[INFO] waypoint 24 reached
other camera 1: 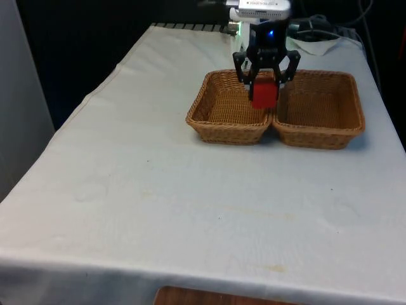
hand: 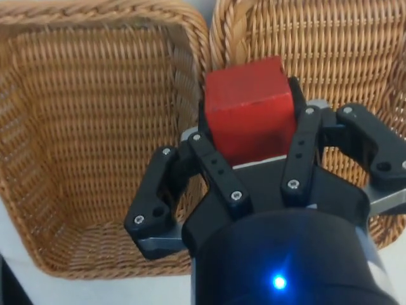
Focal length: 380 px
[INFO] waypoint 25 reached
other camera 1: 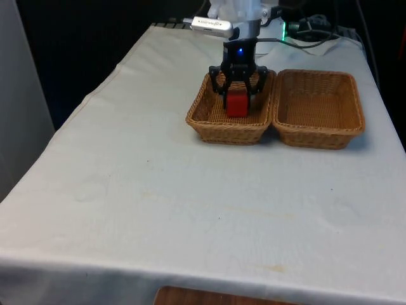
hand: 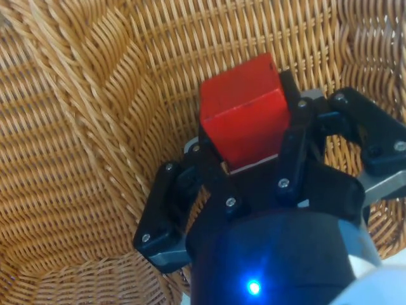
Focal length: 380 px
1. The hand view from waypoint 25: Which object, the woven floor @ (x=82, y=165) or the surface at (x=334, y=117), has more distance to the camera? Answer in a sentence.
The woven floor @ (x=82, y=165) is further away.
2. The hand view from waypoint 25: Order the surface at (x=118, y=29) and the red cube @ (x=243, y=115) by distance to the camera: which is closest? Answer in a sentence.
The red cube @ (x=243, y=115) sits closer.
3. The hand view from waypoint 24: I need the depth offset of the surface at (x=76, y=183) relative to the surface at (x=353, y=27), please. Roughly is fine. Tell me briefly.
Around 10 cm, I think.
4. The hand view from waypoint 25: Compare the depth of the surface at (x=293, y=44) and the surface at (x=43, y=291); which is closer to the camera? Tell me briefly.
The surface at (x=293, y=44), I think.
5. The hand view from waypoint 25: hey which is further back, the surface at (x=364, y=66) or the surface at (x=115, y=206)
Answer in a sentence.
It's the surface at (x=115, y=206).
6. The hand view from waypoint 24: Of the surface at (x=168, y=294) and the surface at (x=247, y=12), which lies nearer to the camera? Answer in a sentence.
Pretty sure it's the surface at (x=247, y=12).
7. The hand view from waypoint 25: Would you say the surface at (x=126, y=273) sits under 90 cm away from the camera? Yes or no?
yes
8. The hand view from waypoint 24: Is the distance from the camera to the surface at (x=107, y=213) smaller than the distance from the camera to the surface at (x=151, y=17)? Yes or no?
no
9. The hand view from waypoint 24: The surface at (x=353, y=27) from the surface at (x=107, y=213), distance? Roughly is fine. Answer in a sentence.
I get 32 cm.
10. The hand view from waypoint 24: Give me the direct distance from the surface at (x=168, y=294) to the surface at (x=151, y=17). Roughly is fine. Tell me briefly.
approx 42 cm
